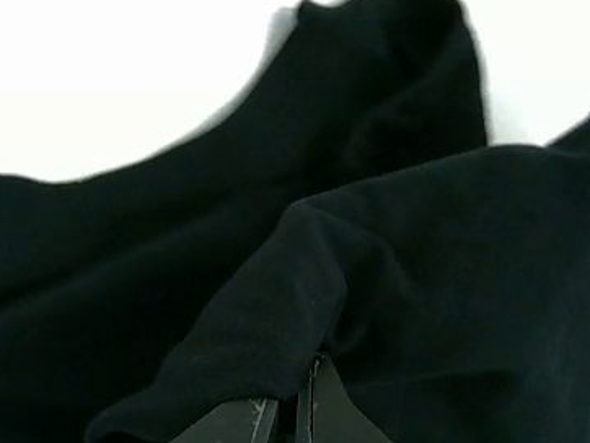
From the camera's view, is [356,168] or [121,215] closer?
[121,215]

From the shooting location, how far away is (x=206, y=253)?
0.195 m

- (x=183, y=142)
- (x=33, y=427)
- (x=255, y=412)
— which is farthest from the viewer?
(x=183, y=142)

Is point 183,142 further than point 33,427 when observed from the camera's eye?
Yes

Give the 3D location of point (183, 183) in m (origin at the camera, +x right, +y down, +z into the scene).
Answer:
(-0.035, -0.012, 0.203)

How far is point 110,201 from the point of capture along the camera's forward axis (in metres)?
0.193

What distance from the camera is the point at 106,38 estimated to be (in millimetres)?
206

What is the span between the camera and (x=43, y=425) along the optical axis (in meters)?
0.172

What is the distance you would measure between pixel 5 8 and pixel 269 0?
0.090m

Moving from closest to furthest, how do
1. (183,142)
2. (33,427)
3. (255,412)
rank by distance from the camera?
1. (255,412)
2. (33,427)
3. (183,142)

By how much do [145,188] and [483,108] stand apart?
0.142 metres

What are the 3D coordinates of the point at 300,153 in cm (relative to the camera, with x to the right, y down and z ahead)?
(0.2, -2.3, 22.0)

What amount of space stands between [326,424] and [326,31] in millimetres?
176

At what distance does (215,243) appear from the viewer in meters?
0.197

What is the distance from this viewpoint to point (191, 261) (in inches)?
7.59

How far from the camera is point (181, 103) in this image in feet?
0.715

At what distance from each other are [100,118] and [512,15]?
0.209 metres

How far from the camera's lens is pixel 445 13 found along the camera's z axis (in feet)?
0.854

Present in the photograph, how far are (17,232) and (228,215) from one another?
6.1 centimetres

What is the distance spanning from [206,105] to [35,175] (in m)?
0.061

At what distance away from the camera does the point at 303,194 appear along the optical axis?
0.705ft

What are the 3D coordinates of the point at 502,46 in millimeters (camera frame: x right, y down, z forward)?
(98, -82, 308)

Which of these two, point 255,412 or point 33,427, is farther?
point 33,427
